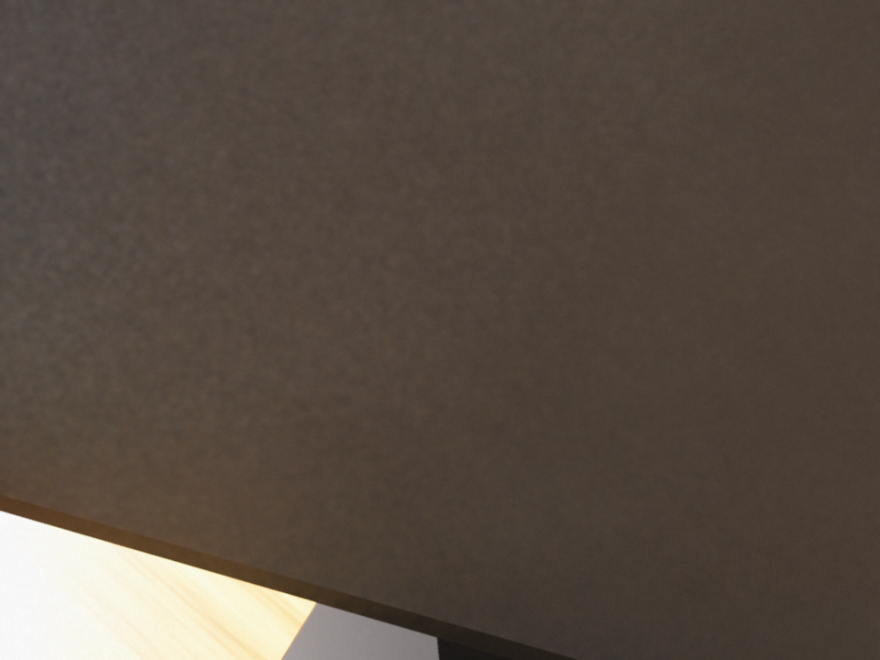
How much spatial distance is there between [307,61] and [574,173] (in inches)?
3.26

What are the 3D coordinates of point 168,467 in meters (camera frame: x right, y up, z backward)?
(-0.100, -0.051, -0.643)

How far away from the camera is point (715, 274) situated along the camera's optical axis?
48.6 centimetres

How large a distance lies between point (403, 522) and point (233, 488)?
6.9 centimetres

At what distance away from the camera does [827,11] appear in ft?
1.386

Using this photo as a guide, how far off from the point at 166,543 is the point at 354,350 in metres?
0.155

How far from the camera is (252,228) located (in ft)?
1.798

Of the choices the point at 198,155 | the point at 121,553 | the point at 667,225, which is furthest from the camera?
the point at 121,553

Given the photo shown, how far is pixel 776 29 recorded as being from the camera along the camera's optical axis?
431 millimetres

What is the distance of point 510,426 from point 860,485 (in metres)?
0.111

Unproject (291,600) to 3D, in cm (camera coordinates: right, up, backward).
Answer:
(-6.6, -11.9, -77.3)

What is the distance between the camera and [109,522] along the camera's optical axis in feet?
2.233

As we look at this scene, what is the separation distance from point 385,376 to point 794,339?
0.140 m

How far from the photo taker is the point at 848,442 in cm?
50.4

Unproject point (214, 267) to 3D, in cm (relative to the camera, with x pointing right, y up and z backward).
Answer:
(-7.3, 2.0, -56.6)

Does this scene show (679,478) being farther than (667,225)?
Yes

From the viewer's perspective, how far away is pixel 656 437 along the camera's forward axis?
1.751 feet

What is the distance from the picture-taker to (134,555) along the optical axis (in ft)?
2.625

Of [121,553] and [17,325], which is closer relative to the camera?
[17,325]

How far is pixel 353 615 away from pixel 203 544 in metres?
0.109

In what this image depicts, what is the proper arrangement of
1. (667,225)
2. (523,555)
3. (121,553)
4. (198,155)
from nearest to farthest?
(667,225) < (198,155) < (523,555) < (121,553)

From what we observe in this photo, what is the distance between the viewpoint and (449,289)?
0.530m
